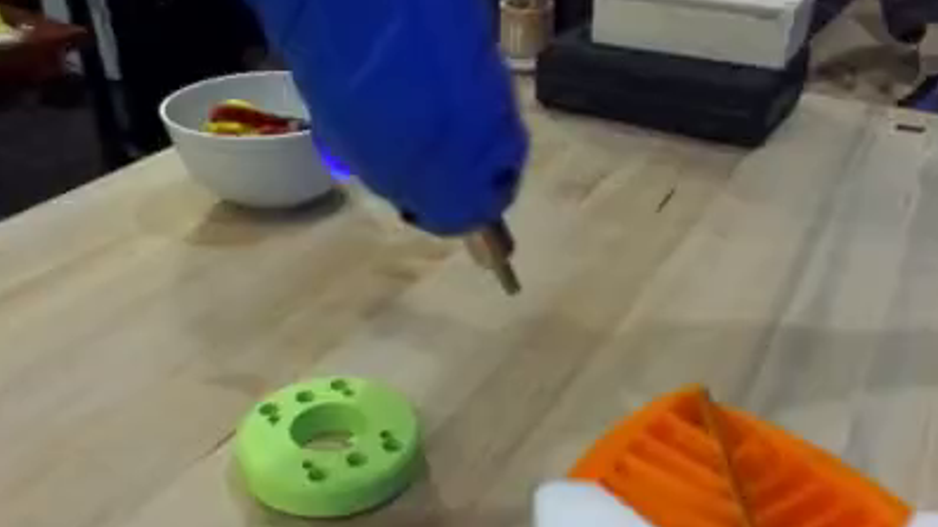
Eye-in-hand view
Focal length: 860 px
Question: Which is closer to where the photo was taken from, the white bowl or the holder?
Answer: the holder

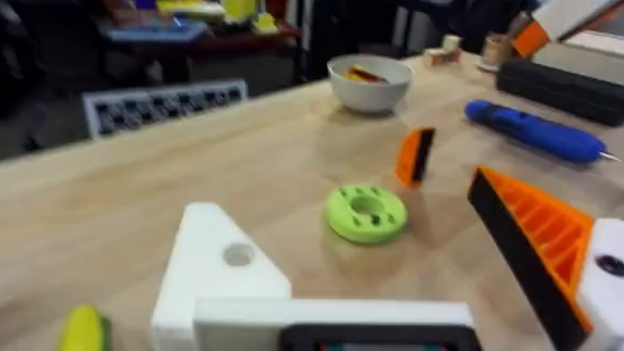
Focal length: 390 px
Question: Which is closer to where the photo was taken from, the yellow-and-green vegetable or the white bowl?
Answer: the yellow-and-green vegetable

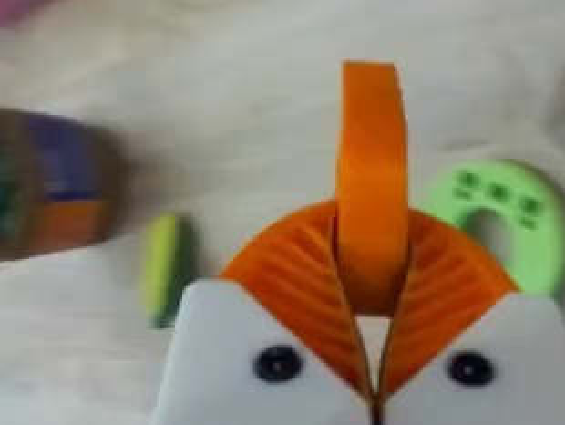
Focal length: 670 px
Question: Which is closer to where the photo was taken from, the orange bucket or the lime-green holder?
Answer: the lime-green holder

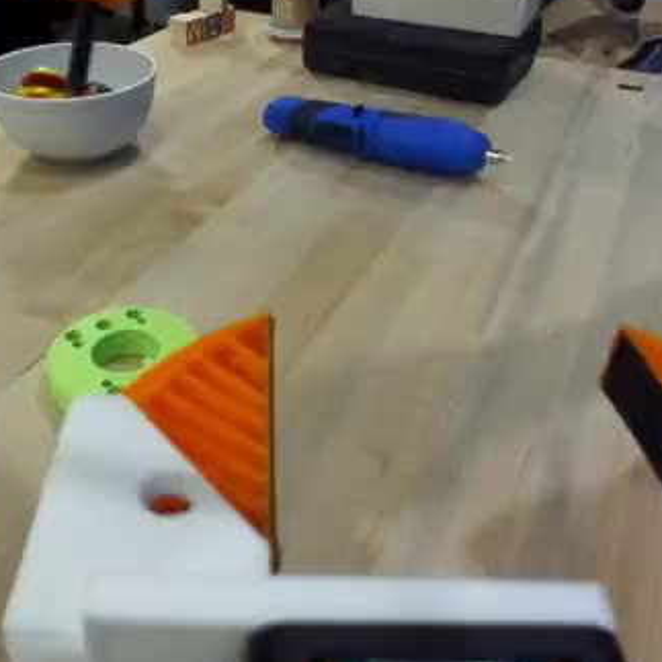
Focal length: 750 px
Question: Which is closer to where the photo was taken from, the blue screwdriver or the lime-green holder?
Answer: the lime-green holder

